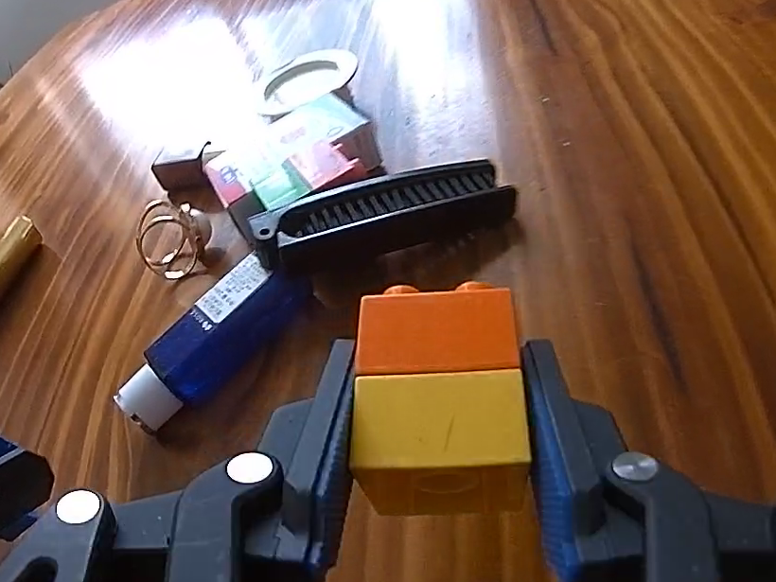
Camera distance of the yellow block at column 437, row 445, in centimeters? About 9.6 cm
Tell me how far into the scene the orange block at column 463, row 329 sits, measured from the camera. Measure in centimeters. About 11.2 cm
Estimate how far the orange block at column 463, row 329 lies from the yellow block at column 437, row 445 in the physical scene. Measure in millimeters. About 24 mm
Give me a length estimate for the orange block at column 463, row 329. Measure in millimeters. About 31 mm
